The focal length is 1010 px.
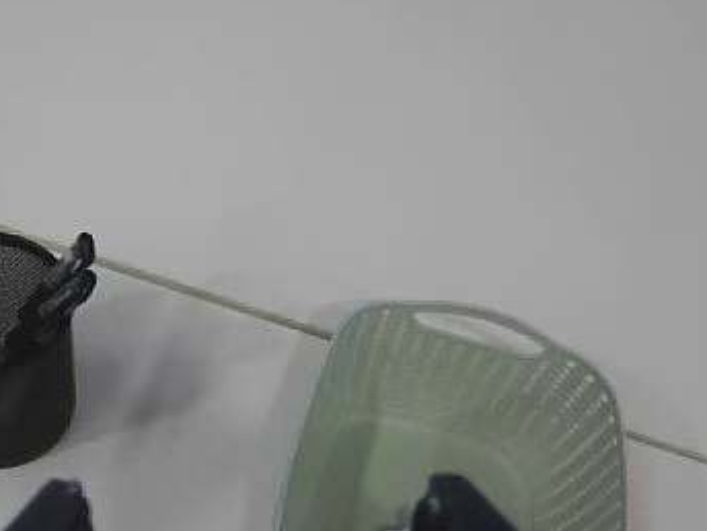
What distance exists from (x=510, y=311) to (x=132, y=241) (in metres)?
0.241

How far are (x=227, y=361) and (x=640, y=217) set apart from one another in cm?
30.9

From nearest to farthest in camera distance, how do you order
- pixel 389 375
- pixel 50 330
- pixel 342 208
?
1. pixel 50 330
2. pixel 389 375
3. pixel 342 208

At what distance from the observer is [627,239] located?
2.288ft

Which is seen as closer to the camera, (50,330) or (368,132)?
(50,330)

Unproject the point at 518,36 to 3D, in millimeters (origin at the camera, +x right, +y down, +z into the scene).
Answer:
(126, -176, 799)

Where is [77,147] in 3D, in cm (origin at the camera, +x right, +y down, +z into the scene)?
(-18.3, -7.9, 65.8)

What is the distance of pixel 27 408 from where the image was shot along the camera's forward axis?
1.578 feet

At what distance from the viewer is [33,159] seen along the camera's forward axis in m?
0.645

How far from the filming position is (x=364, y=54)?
758mm

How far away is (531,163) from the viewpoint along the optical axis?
2.374ft

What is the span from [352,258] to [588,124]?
0.732ft

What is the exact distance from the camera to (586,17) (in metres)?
0.824

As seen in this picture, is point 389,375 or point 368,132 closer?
point 389,375

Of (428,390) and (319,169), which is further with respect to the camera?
(319,169)

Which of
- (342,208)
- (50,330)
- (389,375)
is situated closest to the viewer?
(50,330)

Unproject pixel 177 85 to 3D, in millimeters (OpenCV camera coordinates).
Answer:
(-124, -127, 706)

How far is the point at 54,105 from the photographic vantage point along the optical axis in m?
0.674

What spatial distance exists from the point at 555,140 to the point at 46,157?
356 millimetres

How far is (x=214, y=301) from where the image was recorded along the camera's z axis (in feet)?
2.003

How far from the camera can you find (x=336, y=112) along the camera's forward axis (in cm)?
71.9

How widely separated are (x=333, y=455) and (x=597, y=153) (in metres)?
0.316

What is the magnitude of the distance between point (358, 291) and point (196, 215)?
0.116 meters
